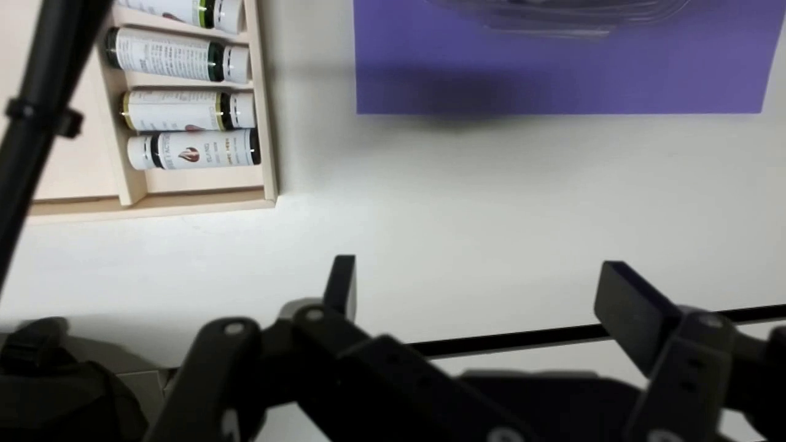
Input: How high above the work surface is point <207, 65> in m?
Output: Around 0.020 m.
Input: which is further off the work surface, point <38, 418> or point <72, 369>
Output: Point <38, 418>.
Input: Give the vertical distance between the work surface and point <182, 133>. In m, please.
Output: Around 0.020 m.
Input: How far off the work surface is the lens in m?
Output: Around 0.323 m.
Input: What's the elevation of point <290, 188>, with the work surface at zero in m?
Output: Around 0.000 m.
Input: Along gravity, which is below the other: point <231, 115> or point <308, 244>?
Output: Point <308, 244>.
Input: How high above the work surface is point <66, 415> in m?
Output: Around 0.056 m.
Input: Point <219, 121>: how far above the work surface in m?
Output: Around 0.023 m.
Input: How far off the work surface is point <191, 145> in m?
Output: Around 0.025 m.
